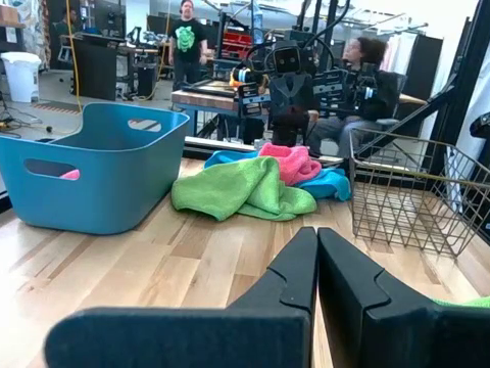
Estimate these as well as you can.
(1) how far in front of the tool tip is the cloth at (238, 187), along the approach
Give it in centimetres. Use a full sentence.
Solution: Measured along the approach axis, the fingertips are short of the cloth at (238, 187) by 39.1 centimetres.
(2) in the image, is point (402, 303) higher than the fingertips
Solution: No.
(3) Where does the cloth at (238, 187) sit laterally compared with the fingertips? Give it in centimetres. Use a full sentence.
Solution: The arm's lateral step to align the jaws with the cloth at (238, 187) is 9.1 centimetres to the left.
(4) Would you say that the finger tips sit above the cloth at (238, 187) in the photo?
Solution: No.
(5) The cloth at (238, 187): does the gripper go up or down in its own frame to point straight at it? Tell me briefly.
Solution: Go down.
